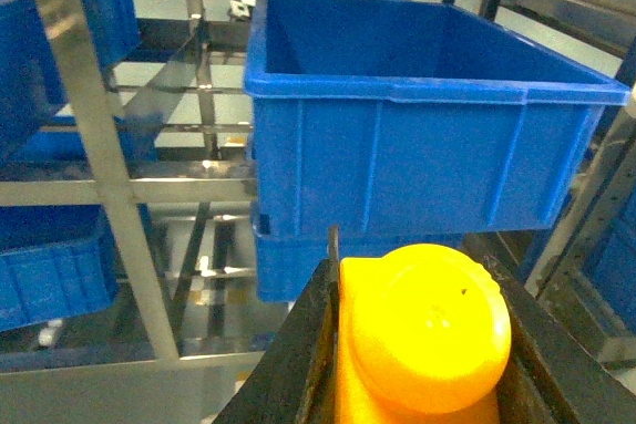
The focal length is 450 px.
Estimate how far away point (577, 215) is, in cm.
73.3
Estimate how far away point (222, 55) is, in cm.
119.7
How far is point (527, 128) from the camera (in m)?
0.422
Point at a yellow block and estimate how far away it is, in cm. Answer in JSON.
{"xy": [427, 339], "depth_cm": 6.7}
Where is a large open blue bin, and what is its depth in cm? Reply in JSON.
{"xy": [432, 138], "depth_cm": 40.8}
